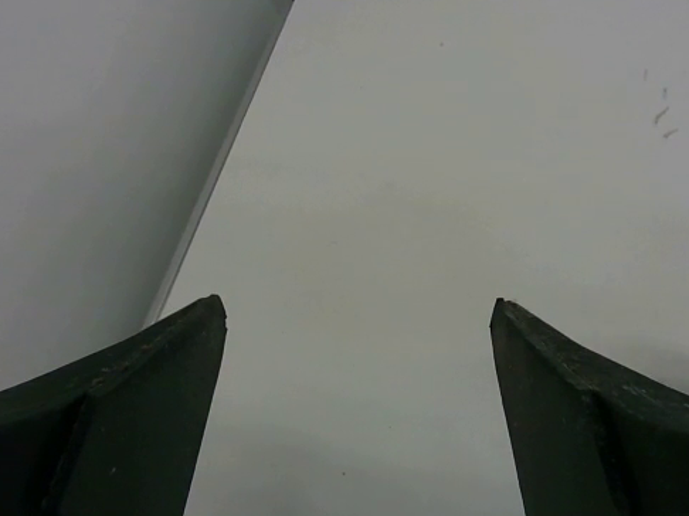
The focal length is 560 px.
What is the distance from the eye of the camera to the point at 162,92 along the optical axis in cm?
55.9

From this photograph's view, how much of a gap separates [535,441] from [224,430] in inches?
12.61

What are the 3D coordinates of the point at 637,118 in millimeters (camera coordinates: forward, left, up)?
(395, -218, 104)

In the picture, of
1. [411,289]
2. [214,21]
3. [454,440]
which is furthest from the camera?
[214,21]

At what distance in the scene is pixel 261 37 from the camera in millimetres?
684

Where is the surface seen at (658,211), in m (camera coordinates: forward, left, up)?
(0.361, -0.213, 0.031)

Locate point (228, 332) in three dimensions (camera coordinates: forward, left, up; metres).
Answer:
(0.428, 0.087, -0.056)

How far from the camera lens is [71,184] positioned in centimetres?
48.6

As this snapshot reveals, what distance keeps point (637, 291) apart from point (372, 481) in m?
0.207

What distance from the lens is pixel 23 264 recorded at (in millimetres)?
459

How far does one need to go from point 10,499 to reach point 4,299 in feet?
1.461

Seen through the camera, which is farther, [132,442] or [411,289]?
[411,289]

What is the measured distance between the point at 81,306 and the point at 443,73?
381 millimetres

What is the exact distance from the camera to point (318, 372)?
1.284 feet

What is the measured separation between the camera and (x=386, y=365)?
0.378 m

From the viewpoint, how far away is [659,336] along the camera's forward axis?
32.9 cm

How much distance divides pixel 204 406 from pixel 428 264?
280mm

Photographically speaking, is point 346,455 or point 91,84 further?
point 91,84

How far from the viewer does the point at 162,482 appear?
4.39 inches

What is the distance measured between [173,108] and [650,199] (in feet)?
1.482

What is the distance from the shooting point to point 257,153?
19.60 inches

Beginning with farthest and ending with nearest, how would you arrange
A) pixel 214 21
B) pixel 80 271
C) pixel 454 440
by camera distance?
pixel 214 21 > pixel 80 271 > pixel 454 440

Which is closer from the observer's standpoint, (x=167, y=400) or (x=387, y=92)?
(x=167, y=400)
